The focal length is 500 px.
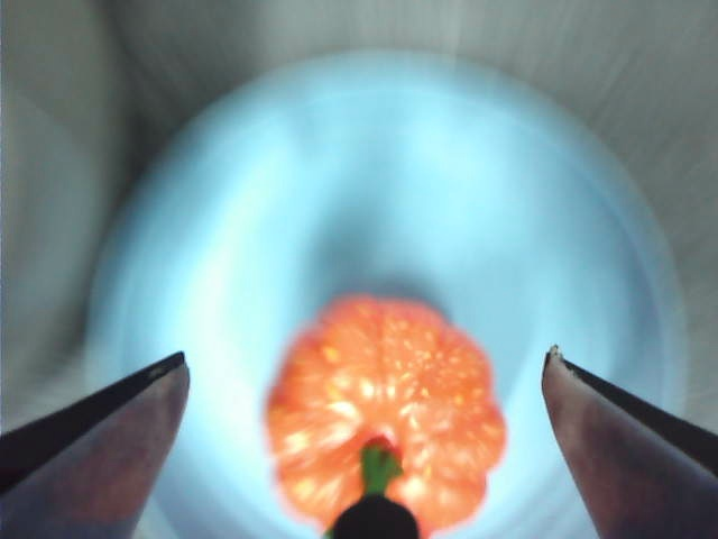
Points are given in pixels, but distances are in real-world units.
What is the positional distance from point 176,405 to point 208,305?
0.085 m

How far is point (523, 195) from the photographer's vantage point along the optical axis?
0.195 meters

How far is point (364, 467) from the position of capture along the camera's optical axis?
0.470 ft

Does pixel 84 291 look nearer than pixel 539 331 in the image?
Yes

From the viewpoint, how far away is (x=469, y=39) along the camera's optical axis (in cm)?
20.3

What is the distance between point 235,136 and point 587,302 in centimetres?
14.6

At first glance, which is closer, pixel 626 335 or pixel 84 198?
pixel 84 198

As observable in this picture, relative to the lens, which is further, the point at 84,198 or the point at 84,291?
the point at 84,291

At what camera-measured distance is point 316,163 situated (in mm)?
198

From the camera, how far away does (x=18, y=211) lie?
0.418ft

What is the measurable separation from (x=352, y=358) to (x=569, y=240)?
0.102m

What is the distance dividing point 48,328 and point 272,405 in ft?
0.267

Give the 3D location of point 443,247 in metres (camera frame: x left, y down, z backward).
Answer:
(-0.030, -0.008, -0.201)

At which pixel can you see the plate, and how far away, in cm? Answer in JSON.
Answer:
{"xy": [383, 167], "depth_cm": 20.0}

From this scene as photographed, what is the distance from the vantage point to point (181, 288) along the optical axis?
0.644ft

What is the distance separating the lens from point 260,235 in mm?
201

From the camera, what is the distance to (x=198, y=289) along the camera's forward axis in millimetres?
199

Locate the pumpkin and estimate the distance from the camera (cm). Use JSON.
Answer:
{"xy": [387, 416], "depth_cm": 14.6}

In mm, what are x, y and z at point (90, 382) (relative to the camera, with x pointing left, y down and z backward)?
(113, 47, -207)
